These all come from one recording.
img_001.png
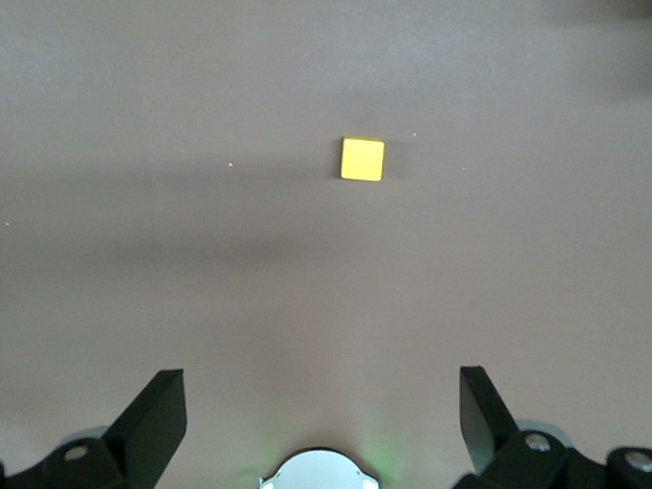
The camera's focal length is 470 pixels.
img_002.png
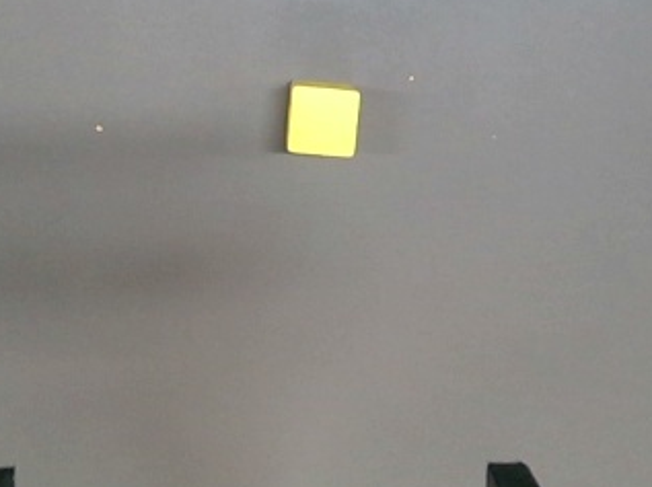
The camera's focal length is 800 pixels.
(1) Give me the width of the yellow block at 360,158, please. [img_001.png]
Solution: 2.1 inches
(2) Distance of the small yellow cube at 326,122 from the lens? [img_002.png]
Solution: 23.1 inches
